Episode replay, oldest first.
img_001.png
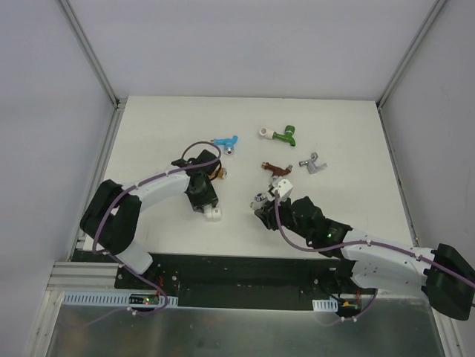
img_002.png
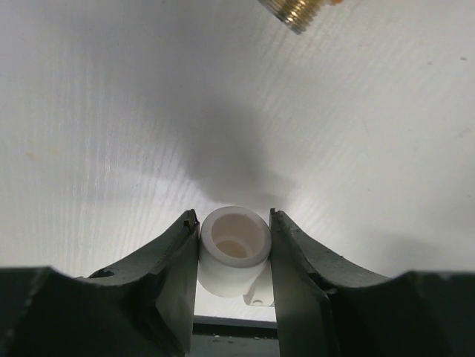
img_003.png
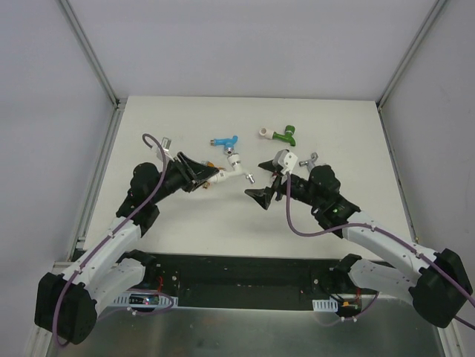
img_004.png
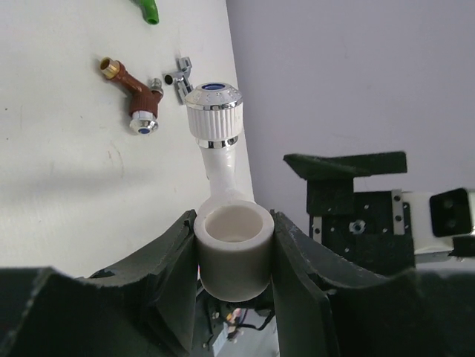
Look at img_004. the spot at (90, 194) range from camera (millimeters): 331
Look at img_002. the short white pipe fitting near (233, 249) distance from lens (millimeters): 138
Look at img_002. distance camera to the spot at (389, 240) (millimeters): 216
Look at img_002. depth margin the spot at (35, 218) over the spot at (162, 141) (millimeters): 23
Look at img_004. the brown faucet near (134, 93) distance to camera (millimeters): 393
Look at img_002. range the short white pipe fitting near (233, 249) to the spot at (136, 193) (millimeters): 63
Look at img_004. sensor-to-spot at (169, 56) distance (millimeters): 507
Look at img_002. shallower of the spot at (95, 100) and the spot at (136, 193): spot at (95, 100)
